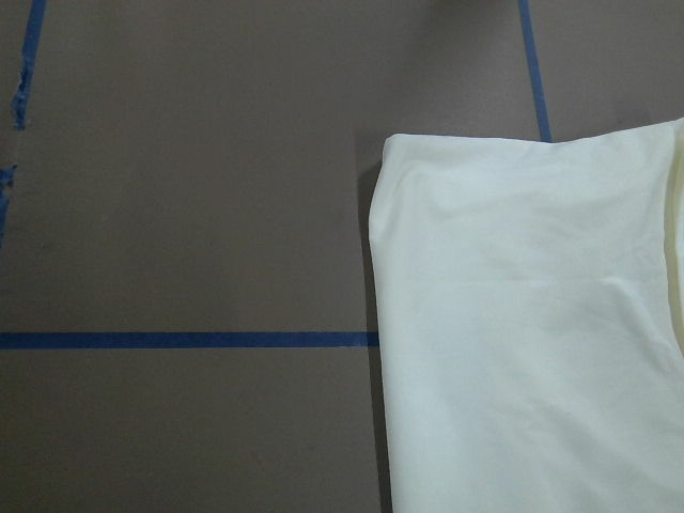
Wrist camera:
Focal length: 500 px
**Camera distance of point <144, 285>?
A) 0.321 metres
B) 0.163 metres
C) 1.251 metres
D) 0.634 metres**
A) 0.321 metres

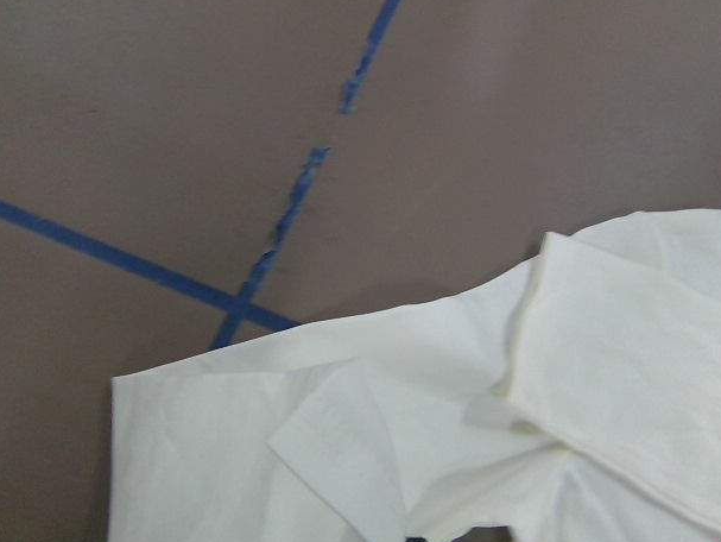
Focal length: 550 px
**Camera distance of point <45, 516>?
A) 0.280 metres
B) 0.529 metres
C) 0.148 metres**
A) 0.280 metres

